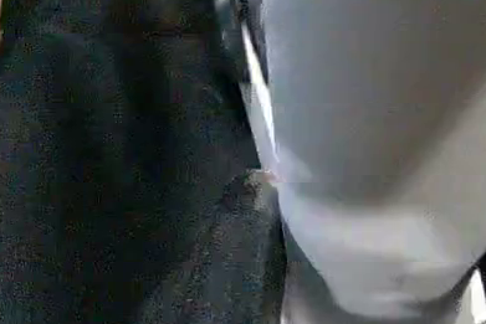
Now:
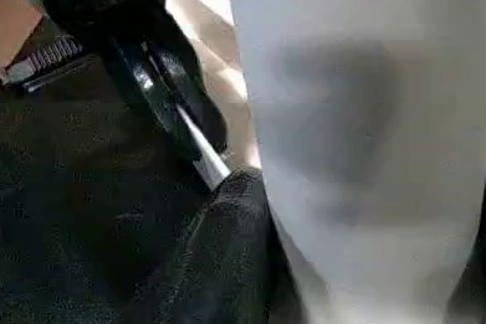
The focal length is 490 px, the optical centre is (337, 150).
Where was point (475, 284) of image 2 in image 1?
on the gripper
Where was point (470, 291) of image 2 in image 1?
on the gripper
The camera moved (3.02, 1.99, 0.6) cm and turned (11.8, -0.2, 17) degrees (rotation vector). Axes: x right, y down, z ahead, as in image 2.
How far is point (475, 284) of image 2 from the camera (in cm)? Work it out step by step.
Match in image 1: it moves with the camera, so can't triangulate
Depth ~ 7.6 cm
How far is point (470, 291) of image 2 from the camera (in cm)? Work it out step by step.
Match in image 1: it moves with the camera, so can't triangulate
Depth ~ 7.5 cm
